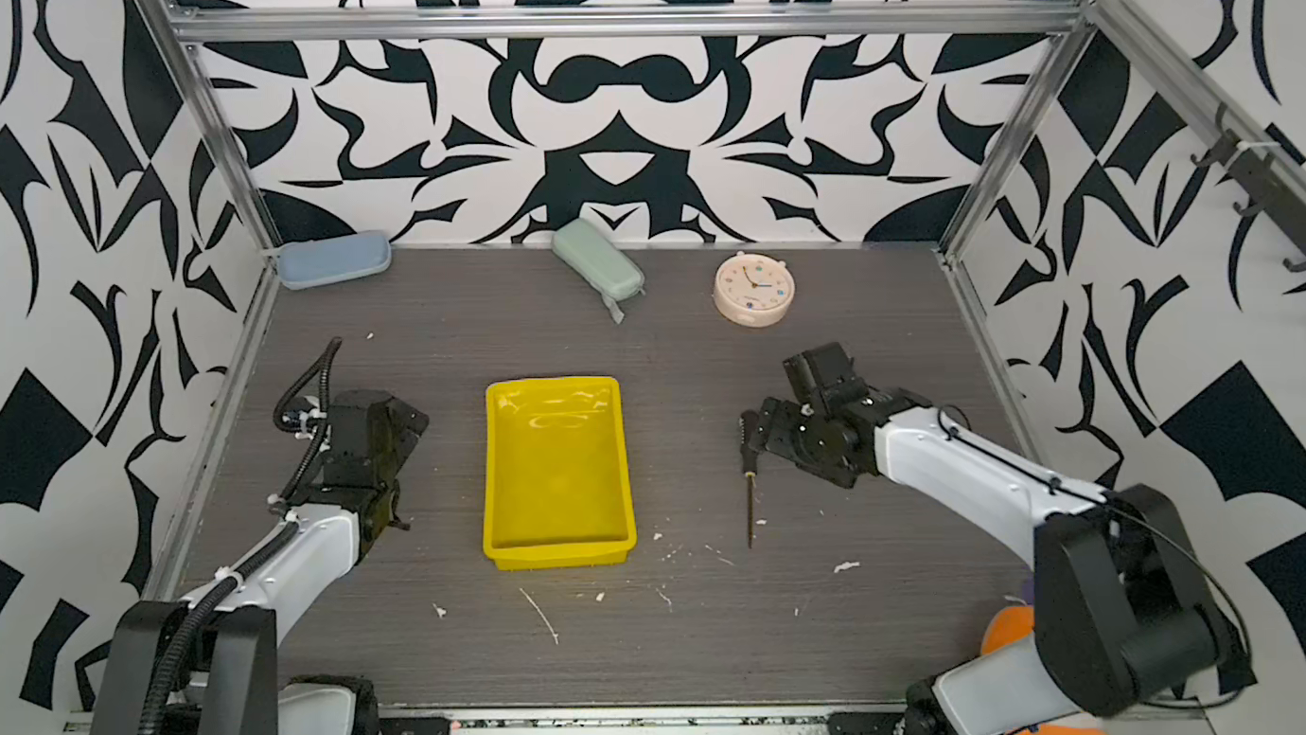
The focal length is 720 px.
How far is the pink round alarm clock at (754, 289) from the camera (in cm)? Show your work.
Actual span ≈ 13.7 cm
Edge pixels: (711, 289), (796, 289)
Apparent span = 796 − 711 = 85 px
Distance from the camera = focal length × actual span / apparent span = 720 × 13.7 / 85 = 116.0 cm
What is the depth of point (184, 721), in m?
0.435
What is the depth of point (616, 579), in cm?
87.7
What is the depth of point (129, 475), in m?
0.898
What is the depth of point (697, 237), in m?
1.273
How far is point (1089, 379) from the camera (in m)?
0.946
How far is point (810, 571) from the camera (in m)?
0.884
